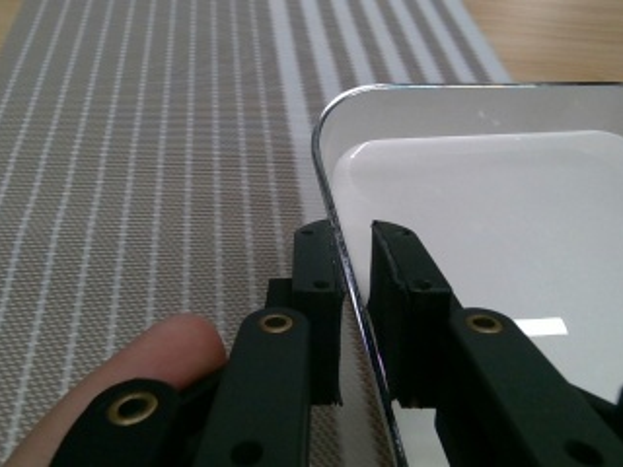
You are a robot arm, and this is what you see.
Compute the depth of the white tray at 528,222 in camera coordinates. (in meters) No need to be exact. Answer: 0.17 meters.
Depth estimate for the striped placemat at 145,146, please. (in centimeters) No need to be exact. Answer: 20 centimeters.
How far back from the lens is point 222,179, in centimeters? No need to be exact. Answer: 20 centimeters.
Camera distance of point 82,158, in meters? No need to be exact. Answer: 0.19 meters.
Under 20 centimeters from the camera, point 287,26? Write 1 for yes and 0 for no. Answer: 0
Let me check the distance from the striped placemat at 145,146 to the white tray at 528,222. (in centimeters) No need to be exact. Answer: 18 centimeters.
